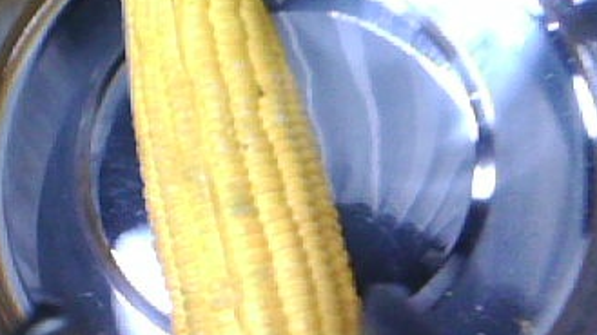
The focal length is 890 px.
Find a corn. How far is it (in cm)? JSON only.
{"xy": [238, 241], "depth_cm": 21.9}
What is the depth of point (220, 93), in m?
0.241
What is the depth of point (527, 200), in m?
0.262
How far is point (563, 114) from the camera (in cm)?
25.8
